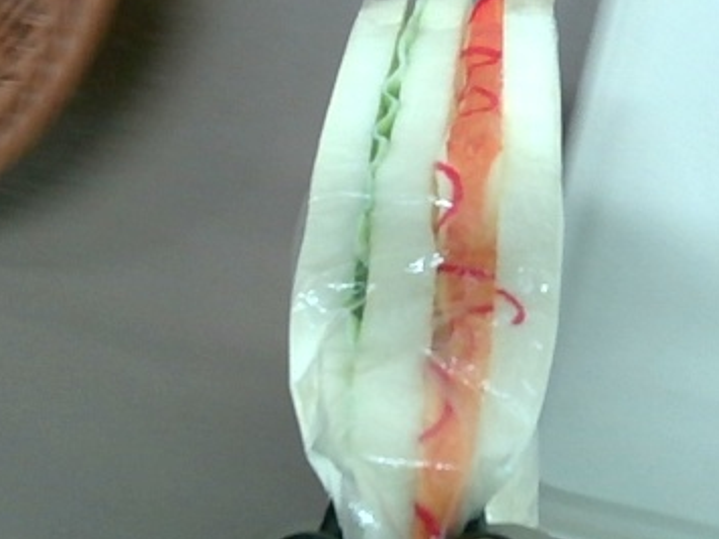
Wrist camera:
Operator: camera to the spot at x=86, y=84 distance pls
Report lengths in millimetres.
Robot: Around 348 mm.
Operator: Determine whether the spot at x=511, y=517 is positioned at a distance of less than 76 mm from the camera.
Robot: no
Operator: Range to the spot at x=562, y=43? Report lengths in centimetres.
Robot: Depth: 29.6 cm.
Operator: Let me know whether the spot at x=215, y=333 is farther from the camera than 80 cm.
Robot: no
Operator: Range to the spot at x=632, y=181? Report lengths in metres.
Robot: That's 0.303 m.
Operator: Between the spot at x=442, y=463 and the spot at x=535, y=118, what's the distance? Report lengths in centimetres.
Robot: That's roughly 7.2 cm.
